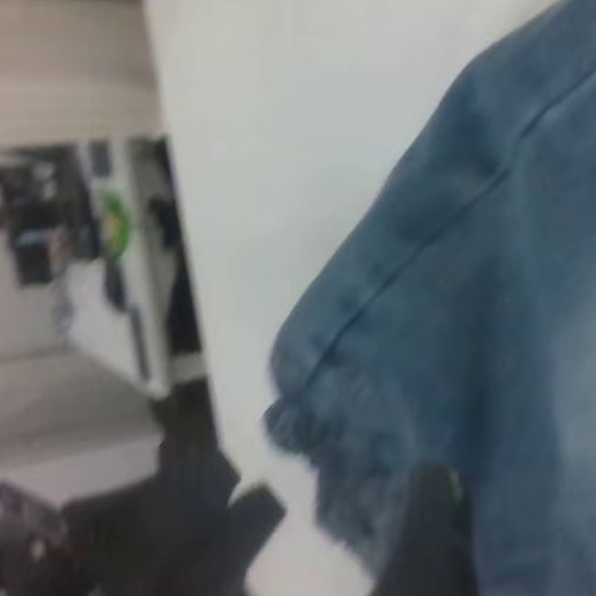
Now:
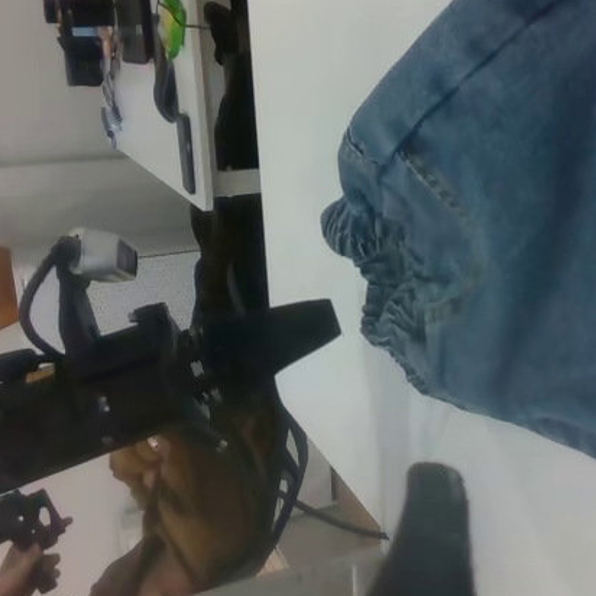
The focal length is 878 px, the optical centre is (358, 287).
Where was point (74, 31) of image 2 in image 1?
[20, 237]
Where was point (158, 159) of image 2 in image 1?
[110, 351]
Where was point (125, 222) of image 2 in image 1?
[84, 411]
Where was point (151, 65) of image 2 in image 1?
[98, 265]
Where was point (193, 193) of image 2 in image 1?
[147, 381]
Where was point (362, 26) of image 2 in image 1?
[287, 234]
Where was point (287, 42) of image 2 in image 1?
[221, 248]
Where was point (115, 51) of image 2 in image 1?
[61, 254]
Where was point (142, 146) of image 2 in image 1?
[95, 340]
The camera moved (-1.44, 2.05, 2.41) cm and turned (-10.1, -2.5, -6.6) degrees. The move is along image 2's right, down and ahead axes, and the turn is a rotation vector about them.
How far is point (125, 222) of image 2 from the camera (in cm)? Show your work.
In image 1: (84, 411)
Lens distortion: small
With the camera's turn undone = (84, 411) rotated by (10.1, 2.5, 6.6) degrees = (124, 226)
Parallax in y = 226 - 222 = 4 px, too small to triangulate
Depth by eye ≈ 308.9 cm
